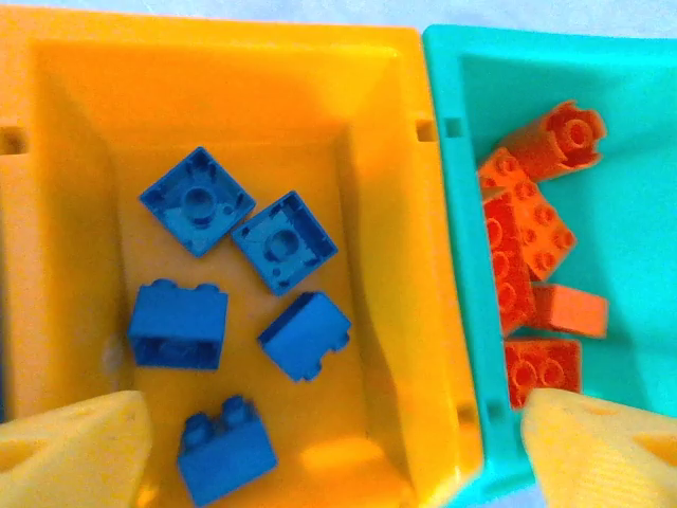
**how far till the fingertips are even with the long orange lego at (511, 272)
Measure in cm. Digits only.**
10.1

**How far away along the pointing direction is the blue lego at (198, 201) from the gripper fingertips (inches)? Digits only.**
3.5

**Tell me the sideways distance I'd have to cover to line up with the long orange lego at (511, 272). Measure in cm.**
8.3 right

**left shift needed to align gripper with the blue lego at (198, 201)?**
Yes

